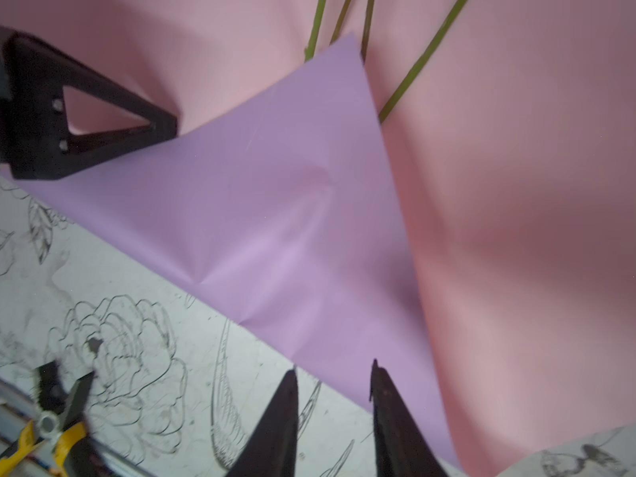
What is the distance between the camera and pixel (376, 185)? 18.1 cm.
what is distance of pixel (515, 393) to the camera 17.4 cm.
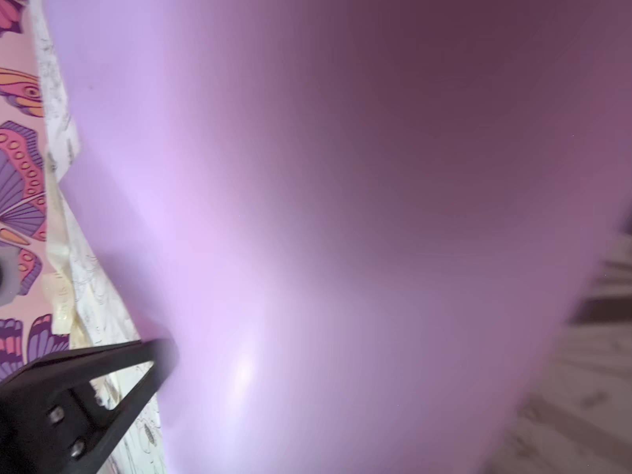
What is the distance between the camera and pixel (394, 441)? 8.9 cm.
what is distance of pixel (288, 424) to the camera 12.2 cm.
